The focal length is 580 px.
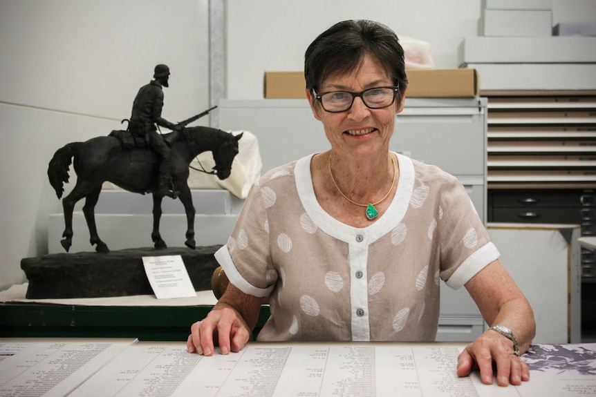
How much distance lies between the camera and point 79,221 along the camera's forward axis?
80.0 inches

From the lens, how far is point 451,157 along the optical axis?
9.21 feet

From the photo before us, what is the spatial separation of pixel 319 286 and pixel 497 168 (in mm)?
2562

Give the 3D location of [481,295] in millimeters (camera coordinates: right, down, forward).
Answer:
(359, 189, 1138)

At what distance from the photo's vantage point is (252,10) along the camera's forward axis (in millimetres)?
3861

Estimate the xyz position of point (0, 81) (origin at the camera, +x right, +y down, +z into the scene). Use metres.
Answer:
(-0.86, -0.34, 1.68)

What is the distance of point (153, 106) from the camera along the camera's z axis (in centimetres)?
181

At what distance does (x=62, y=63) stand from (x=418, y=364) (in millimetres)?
1700

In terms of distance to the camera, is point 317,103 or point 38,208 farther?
point 38,208

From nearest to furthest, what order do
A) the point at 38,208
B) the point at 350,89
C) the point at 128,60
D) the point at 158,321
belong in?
1. the point at 350,89
2. the point at 158,321
3. the point at 38,208
4. the point at 128,60

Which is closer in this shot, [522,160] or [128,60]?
[128,60]

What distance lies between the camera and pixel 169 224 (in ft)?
6.79

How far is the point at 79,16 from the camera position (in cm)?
211

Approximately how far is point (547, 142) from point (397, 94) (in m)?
2.62

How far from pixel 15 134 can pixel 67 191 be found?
377 millimetres

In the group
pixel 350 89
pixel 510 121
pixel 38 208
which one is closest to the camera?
pixel 350 89

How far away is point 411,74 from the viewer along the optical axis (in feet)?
9.11

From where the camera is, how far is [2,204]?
1.77 m

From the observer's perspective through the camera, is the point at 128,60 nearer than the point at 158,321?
No

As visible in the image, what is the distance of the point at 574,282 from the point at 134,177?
225 centimetres

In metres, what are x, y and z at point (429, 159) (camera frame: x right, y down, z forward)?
(0.63, -0.19, 2.81)

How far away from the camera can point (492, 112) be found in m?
3.46

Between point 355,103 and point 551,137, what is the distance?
2700 mm
